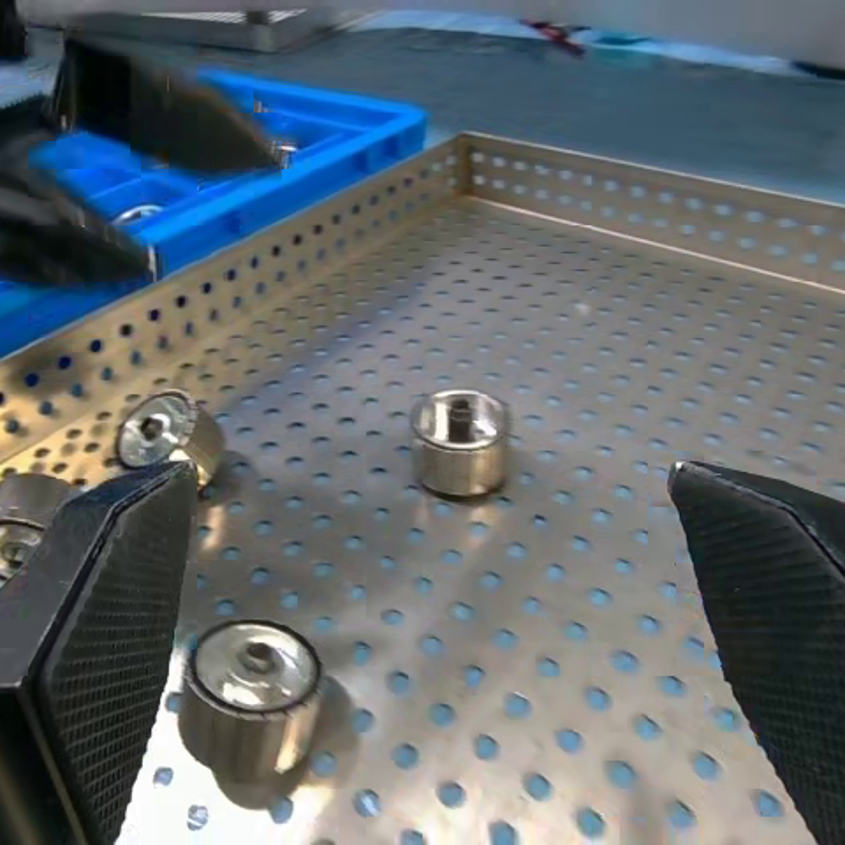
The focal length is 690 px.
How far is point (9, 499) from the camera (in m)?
0.213
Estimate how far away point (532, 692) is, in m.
0.189
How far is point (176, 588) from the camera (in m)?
0.094
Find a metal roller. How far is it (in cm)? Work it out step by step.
Position in the image: (254, 673)
Edge pixels: (240, 782), (261, 621)
Apparent span = sqrt((261 - 240)^2 + (782 - 621)^2) = 162 px
Actual span: about 3.9 cm
Depth = focal length * actual span / apparent span = 690 * 3.9 / 162 = 16.6 cm
